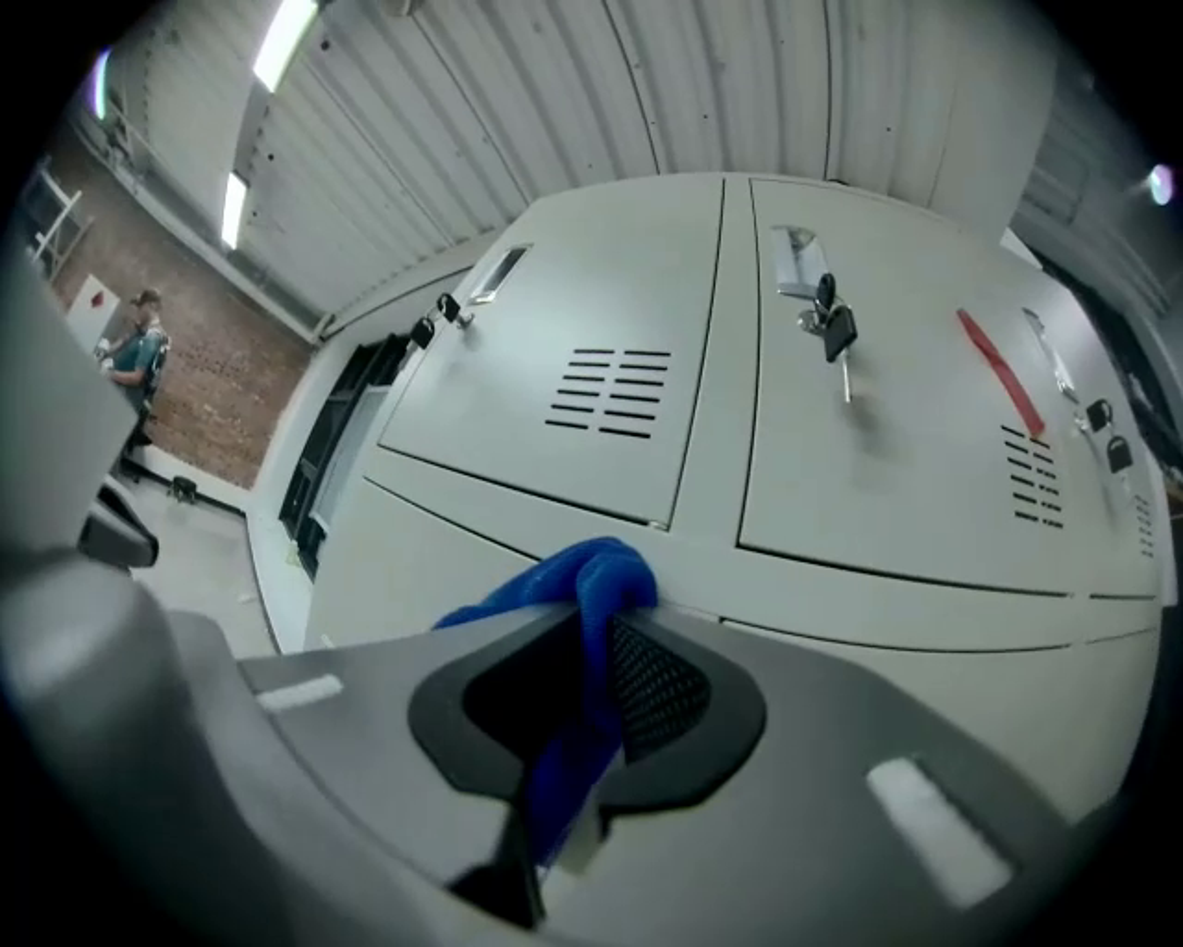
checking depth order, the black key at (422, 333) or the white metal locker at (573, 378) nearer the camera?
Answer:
The white metal locker is closer to the camera.
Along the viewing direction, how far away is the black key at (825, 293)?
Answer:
The camera is 11.1 cm from the black key at (825, 293).
